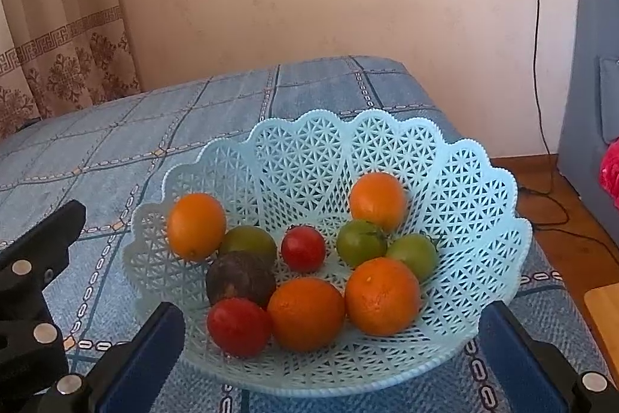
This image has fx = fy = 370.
> Which one is closer to the lens, the red tomato near (237, 325) or the light blue lattice basket, in this image?
the red tomato
> What's the actual width across the red tomato near (237, 325)?
about 2.9 cm
